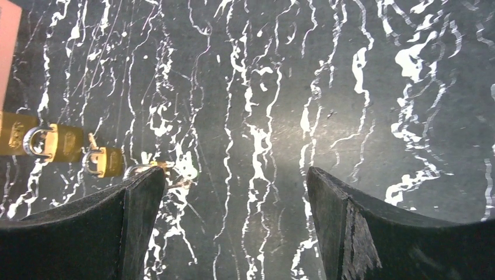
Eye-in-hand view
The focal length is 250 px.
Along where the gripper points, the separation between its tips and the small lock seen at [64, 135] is 132 mm.
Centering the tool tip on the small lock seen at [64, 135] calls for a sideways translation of 223 mm to the left.
